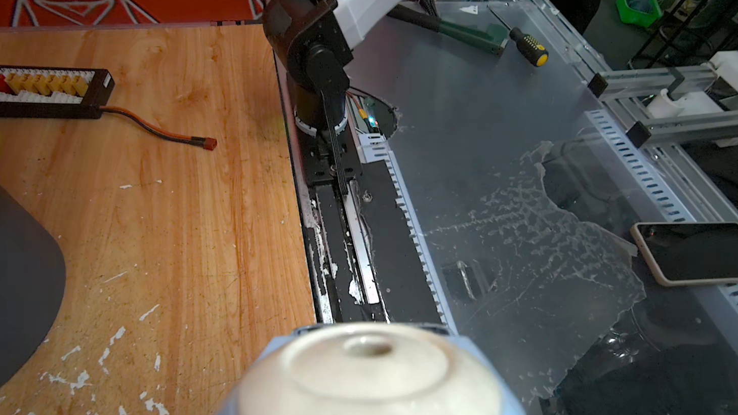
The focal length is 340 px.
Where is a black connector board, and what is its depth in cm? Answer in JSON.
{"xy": [14, 91], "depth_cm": 40.2}
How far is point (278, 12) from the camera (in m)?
0.339
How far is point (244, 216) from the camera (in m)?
0.373
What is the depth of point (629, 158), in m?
0.494
